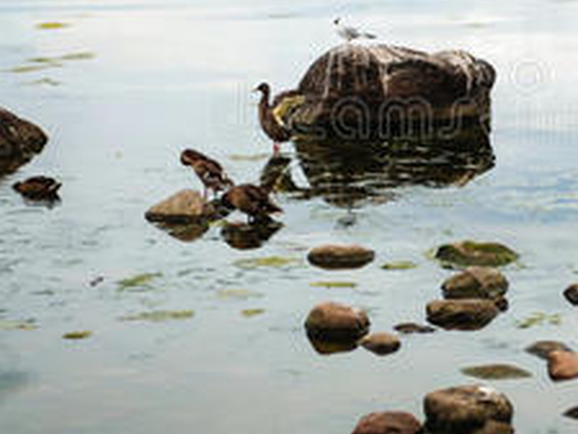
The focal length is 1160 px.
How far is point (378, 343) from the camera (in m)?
9.773
